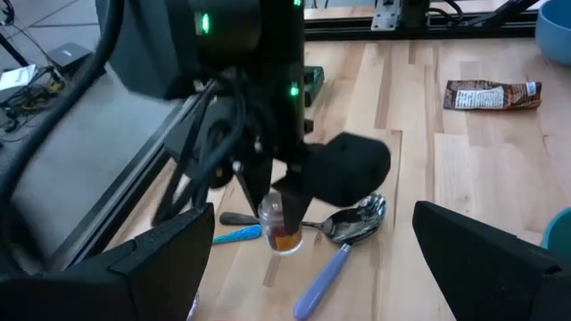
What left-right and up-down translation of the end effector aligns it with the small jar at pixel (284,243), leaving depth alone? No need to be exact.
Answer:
left: 15 millimeters / down: 120 millimeters
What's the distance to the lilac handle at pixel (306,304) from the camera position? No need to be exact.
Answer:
290 millimeters
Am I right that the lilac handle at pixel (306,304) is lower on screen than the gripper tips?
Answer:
yes
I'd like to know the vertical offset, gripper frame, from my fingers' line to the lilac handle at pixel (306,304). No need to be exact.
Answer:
down: 178 millimeters
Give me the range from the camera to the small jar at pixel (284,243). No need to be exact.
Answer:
291 millimeters
